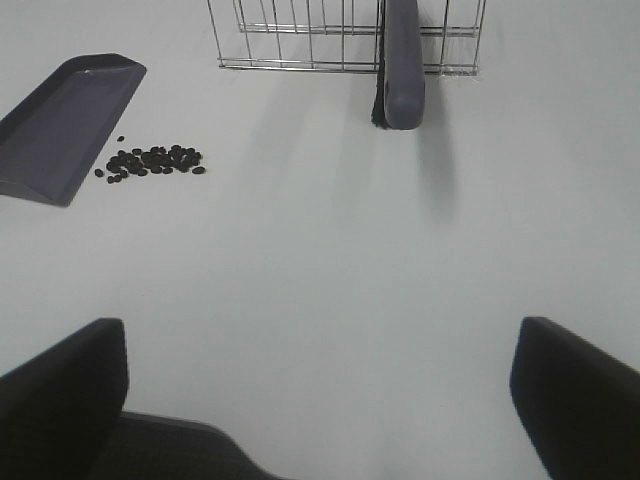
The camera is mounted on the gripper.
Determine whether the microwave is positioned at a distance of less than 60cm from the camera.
Microwave not visible
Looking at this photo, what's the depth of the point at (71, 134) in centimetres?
53.0
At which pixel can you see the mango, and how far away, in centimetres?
No mango in this image
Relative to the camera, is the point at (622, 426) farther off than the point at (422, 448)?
No
